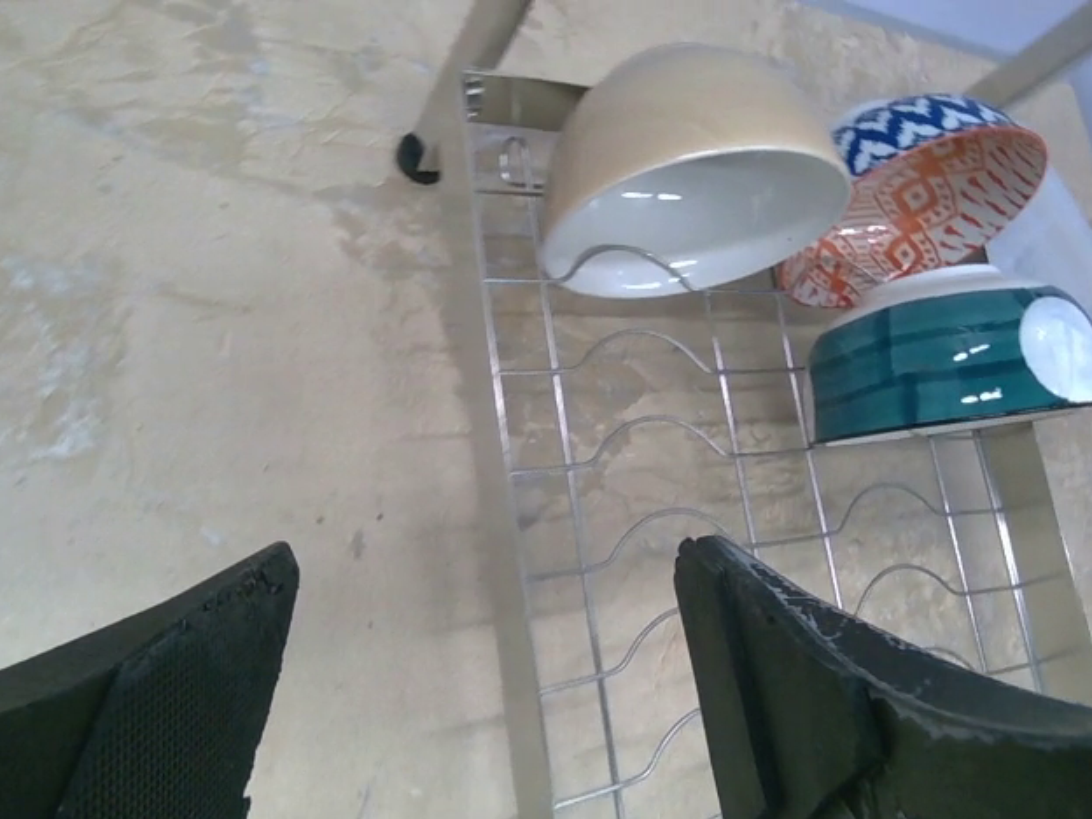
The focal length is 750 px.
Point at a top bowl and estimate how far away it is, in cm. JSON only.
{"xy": [695, 167], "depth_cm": 24.3}
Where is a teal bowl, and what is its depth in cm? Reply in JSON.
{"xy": [963, 350], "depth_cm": 26.0}
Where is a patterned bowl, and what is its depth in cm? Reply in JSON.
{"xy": [928, 191], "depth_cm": 34.6}
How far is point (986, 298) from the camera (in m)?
0.265
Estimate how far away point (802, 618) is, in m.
0.102
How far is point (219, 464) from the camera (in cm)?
27.7
